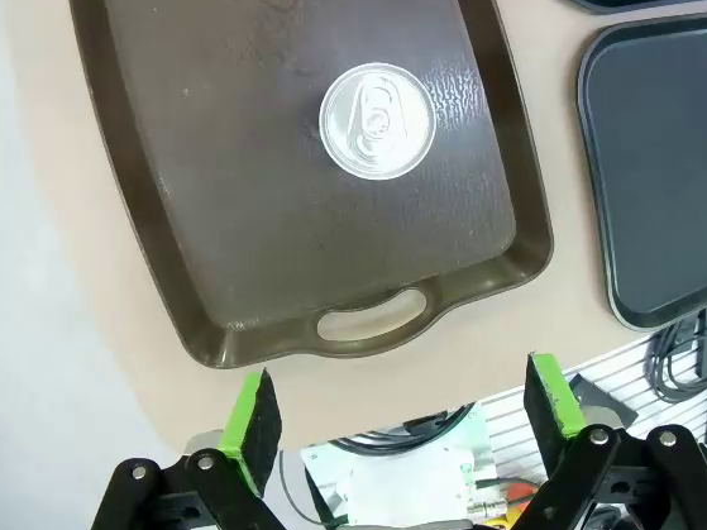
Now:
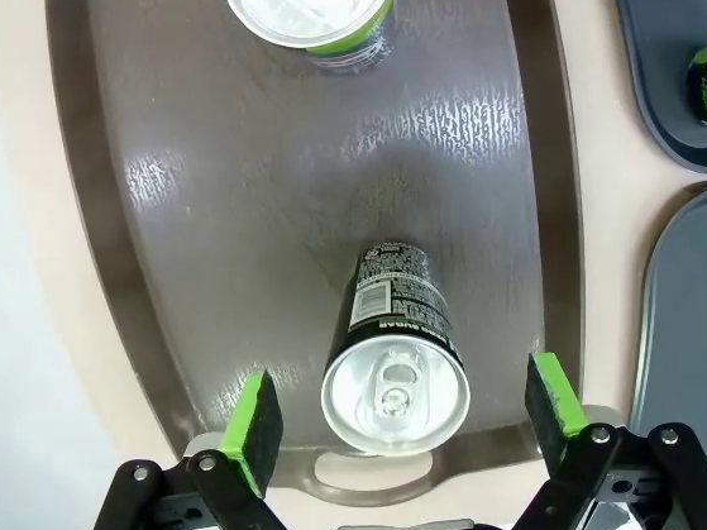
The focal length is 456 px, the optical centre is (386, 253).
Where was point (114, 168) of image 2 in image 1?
[119, 71]
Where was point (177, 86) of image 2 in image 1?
out of view
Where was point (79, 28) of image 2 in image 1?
out of view
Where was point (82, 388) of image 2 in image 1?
[85, 303]
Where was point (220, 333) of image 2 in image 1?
[218, 201]
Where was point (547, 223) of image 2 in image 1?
[483, 60]
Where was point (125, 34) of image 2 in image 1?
out of view
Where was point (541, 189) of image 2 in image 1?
[474, 33]
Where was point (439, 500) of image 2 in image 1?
[440, 357]
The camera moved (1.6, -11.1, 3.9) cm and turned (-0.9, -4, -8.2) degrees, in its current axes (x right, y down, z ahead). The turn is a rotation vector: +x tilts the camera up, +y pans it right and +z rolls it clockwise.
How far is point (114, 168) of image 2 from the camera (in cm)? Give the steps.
Same point in image 1: (119, 71)
Lens distortion: too large to triangulate
Depth by eye ≈ 25.0 cm
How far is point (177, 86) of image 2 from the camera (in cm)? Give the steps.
Same point in image 1: out of view, so can't triangulate
Depth by eye ≈ 23.4 cm
